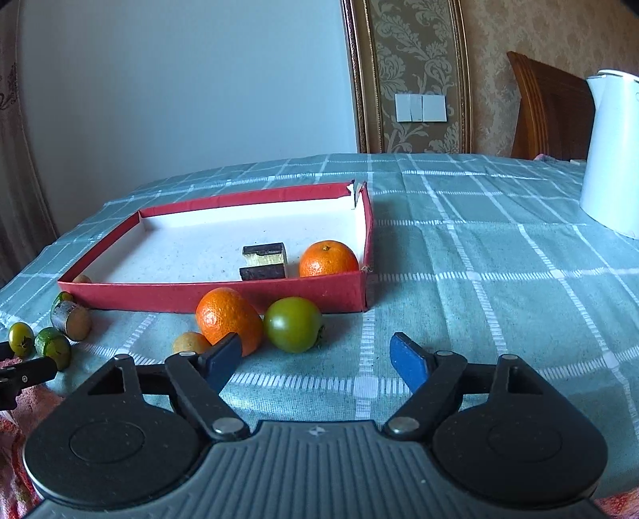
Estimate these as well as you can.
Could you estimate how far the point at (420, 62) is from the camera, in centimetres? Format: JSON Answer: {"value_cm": 71.1}
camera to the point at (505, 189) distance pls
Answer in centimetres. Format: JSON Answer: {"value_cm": 39.1}
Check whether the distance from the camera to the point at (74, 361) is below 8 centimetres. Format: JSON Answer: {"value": false}
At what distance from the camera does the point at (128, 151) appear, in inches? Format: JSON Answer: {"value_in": 32.0}
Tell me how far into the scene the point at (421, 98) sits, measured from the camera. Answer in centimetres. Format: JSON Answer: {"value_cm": 76.8}
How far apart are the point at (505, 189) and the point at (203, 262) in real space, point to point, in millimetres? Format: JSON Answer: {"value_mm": 441}
